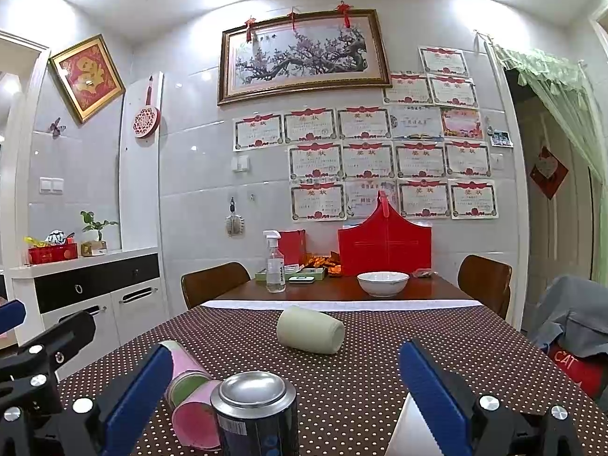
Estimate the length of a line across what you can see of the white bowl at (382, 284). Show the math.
True size ≈ 14.7 cm
Opposite edges: (359, 284), (406, 284)
Size in the image = 406 - 359 = 47 px
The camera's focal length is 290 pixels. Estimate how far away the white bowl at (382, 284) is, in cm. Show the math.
Distance from the camera = focal length × true size / size in the image = 290 × 14.7 / 47 = 90.7 cm
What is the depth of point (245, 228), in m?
1.544
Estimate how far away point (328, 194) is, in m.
1.416
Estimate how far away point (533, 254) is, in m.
1.569
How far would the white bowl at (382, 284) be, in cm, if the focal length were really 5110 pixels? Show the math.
Distance from the camera = focal length × true size / size in the image = 5110 × 14.7 / 47 = 1598.2 cm
